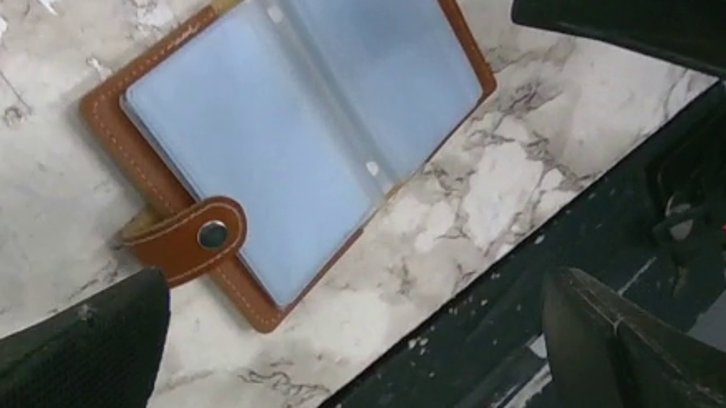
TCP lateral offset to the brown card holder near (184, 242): left by 5.6 cm
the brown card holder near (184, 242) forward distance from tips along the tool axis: 5.0 cm
